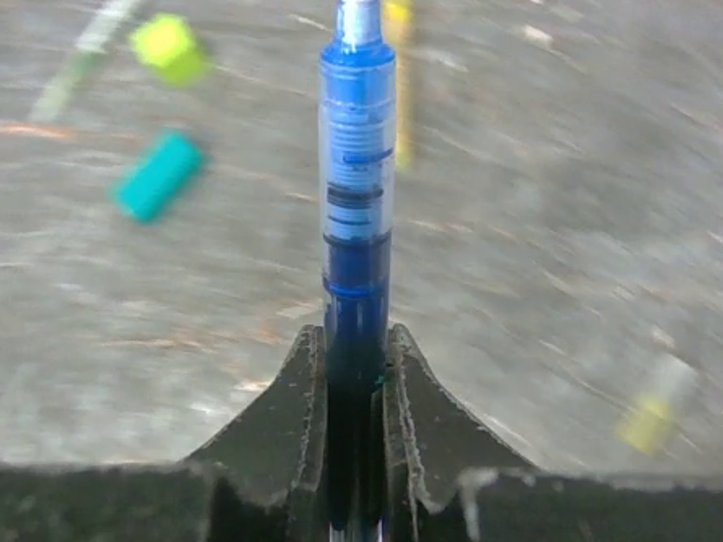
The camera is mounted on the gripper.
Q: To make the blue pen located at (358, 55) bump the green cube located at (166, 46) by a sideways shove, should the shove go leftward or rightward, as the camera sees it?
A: leftward
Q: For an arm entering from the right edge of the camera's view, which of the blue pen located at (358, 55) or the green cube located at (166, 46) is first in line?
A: the blue pen
